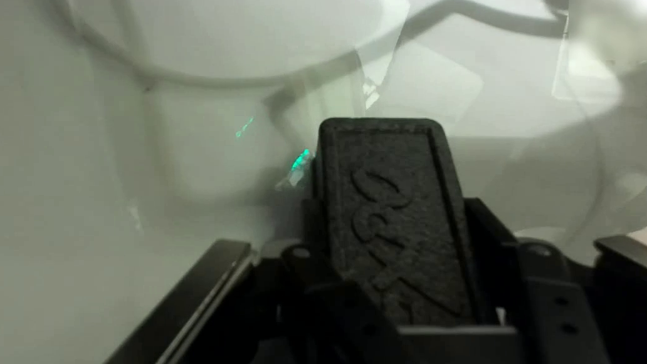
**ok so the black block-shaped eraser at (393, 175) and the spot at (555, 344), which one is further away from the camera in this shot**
The black block-shaped eraser at (393, 175).

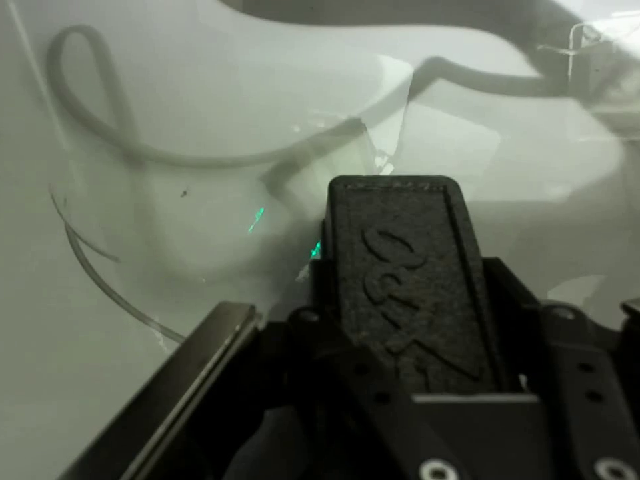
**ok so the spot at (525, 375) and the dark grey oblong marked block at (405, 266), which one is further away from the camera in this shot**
The dark grey oblong marked block at (405, 266).

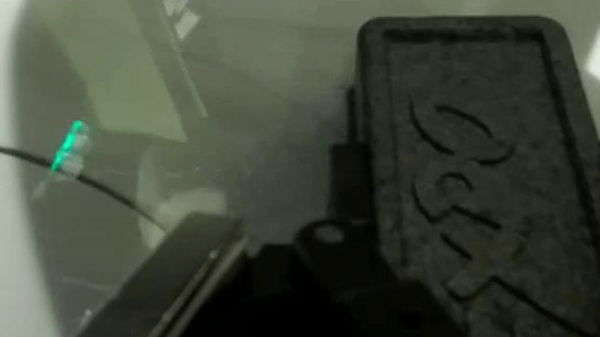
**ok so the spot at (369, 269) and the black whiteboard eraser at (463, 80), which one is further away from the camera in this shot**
The black whiteboard eraser at (463, 80).

